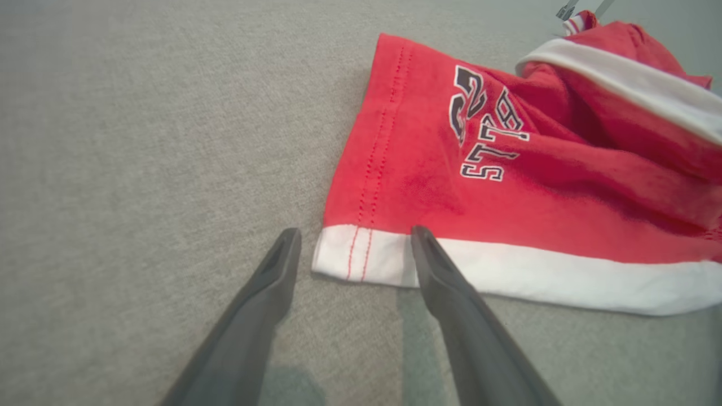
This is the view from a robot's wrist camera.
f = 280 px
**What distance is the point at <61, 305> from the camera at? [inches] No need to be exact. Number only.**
3

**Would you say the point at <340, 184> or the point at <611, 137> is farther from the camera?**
point at <611, 137>

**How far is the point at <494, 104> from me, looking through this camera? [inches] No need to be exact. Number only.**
6

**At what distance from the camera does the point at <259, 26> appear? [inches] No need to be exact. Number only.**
7

